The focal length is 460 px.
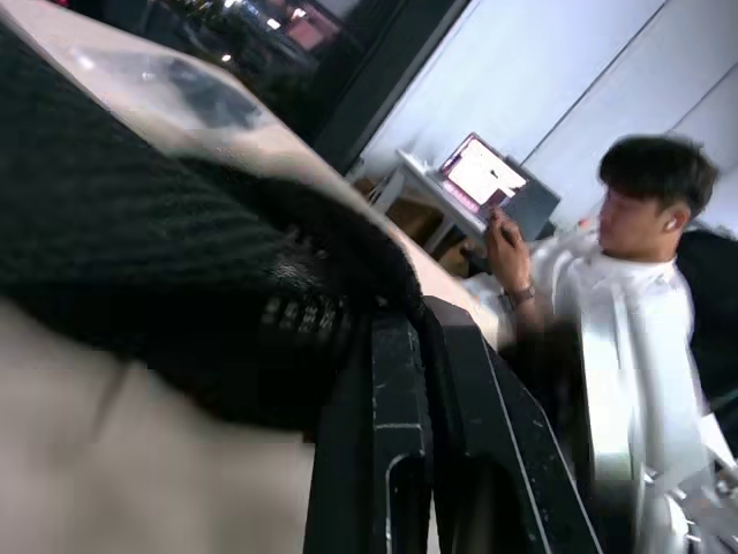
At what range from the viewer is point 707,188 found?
0.860m

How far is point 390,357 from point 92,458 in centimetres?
17.3

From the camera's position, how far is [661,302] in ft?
2.760

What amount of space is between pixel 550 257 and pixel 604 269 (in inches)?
5.36

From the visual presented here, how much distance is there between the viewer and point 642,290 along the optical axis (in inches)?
34.45

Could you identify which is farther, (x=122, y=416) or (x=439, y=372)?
(x=122, y=416)

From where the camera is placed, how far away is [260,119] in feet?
2.296

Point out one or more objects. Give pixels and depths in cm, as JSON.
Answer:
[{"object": "seated person", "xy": [629, 266], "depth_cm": 93.1}]

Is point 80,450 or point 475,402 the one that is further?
point 80,450

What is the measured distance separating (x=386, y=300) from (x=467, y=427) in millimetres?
33

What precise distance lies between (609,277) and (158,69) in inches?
34.86

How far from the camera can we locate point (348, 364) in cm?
7.1

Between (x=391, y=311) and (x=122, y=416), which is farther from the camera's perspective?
(x=122, y=416)

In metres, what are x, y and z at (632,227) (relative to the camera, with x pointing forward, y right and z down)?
(0.912, 0.529, -0.104)

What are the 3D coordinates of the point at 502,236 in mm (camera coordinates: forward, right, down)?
(888, 257, -85)

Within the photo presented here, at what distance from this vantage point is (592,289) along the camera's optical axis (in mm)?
937

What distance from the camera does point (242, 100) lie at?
0.642m

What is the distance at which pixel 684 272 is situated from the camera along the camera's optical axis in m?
0.971
